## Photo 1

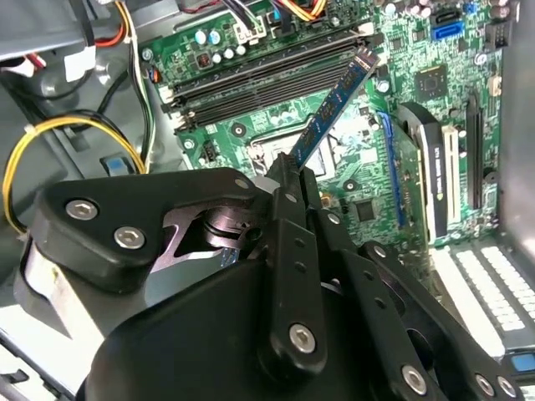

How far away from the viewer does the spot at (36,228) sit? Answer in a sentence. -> It's roughly 2.8 inches from the lens.
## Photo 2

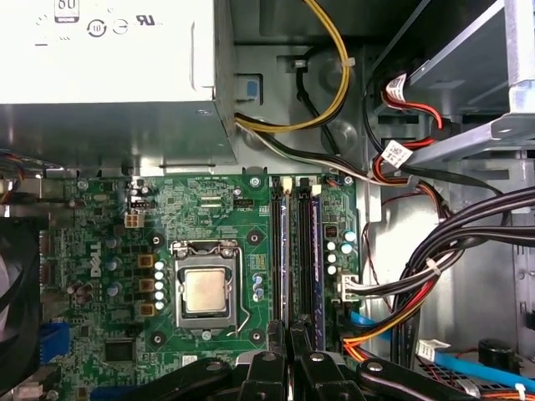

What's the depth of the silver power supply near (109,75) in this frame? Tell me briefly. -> Maybe 4.5 inches.
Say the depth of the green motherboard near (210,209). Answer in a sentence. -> It's 10.1 inches away.
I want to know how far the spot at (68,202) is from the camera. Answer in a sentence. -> I'd estimate 9.7 inches.
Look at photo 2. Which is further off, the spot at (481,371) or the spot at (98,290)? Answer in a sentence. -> I think the spot at (98,290).
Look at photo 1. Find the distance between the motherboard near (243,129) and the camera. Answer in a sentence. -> That's 10.4 inches.
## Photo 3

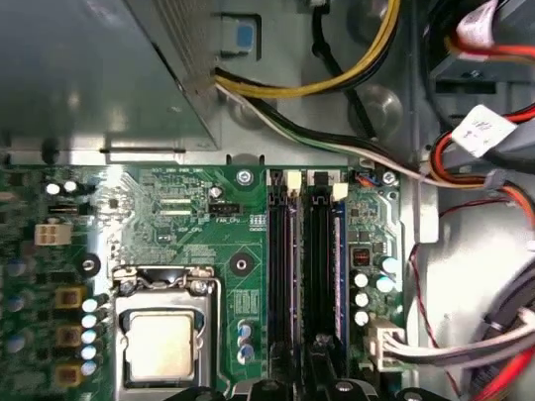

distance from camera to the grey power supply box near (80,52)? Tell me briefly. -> Maybe 3.4 inches.
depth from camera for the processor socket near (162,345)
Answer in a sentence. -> It's 7.4 inches away.
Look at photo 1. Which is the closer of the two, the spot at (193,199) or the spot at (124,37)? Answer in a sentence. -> The spot at (193,199) is nearer the lens.
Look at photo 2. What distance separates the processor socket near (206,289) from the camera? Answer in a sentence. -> It's 9.8 inches away.
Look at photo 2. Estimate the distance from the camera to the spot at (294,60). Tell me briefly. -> Roughly 10.7 inches.
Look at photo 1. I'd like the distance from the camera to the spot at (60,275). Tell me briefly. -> About 2.8 inches from the camera.
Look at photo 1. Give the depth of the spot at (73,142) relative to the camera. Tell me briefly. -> Depth: 11.4 inches.
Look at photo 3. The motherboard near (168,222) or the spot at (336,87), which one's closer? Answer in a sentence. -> That would be the spot at (336,87).
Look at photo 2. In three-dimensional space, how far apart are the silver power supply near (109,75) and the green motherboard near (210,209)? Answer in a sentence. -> That's roughly 5.9 inches.
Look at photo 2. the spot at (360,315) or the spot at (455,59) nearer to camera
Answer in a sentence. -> It looks like the spot at (455,59) is nearer.
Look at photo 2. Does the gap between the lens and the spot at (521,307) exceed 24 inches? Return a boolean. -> False
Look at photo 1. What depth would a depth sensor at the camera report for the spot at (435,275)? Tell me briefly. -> Estimated at 11.5 inches.
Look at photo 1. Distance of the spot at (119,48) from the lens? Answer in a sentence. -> That's 9.7 inches.
